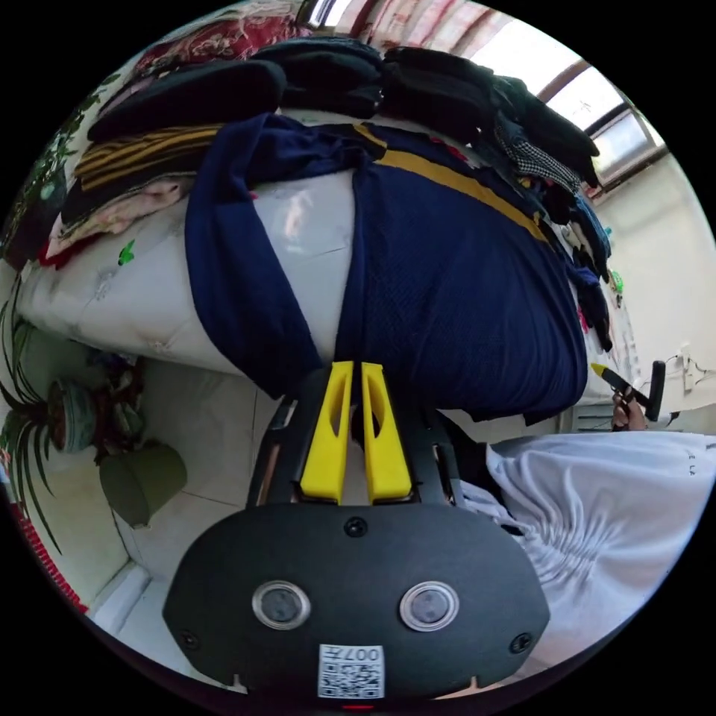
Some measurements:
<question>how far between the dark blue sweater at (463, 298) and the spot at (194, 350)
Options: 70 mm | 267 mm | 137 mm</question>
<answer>267 mm</answer>
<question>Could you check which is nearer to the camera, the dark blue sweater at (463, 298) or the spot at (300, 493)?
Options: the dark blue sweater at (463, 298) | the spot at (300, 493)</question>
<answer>the spot at (300, 493)</answer>
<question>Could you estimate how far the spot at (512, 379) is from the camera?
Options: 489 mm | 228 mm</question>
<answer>228 mm</answer>
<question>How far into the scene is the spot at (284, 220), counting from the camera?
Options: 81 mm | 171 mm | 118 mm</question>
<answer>171 mm</answer>
